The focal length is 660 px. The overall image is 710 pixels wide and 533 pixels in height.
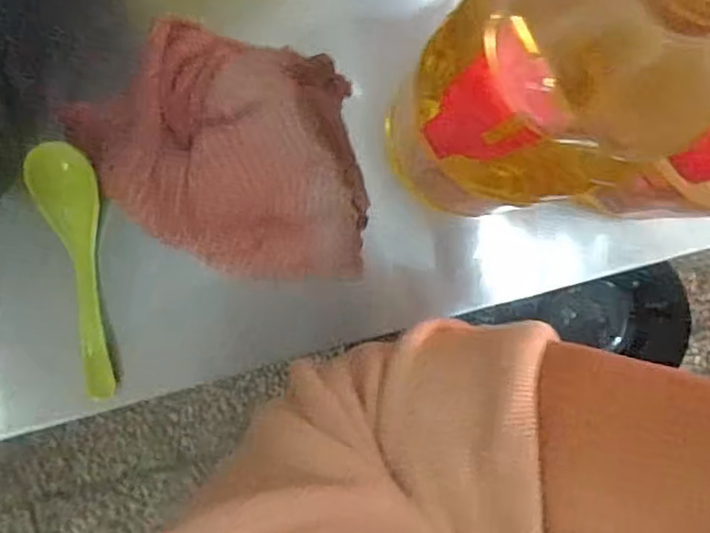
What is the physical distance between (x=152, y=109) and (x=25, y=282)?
0.531 feet

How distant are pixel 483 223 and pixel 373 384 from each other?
1.024 metres

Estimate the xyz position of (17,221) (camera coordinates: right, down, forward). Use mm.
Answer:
(-240, -33, 471)

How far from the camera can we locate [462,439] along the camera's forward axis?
217 millimetres

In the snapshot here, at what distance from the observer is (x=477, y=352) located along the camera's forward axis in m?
0.237

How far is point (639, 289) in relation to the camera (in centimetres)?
132.5

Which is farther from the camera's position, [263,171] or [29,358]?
[29,358]

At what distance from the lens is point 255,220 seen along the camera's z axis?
43.8 centimetres

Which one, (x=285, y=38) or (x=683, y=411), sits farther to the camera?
(x=285, y=38)

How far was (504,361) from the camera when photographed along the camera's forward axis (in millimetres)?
225

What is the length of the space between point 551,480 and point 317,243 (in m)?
0.268

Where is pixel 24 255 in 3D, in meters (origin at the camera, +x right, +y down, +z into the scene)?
(-0.236, -0.009, 0.476)

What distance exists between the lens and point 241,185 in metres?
0.431

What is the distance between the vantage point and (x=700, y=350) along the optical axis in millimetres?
1401

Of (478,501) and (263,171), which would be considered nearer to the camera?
(478,501)

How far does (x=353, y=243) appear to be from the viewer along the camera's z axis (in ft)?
1.483

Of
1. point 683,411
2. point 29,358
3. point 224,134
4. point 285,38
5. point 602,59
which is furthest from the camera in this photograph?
point 285,38

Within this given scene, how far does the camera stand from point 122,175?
0.432 m

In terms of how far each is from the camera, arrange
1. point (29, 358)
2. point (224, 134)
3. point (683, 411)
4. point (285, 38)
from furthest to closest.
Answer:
1. point (285, 38)
2. point (29, 358)
3. point (224, 134)
4. point (683, 411)

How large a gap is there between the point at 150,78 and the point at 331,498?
0.321 metres

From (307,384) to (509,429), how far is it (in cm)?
7.9

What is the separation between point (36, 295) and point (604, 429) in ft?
1.399

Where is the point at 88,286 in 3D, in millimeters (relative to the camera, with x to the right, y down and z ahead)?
(-180, 12, 451)
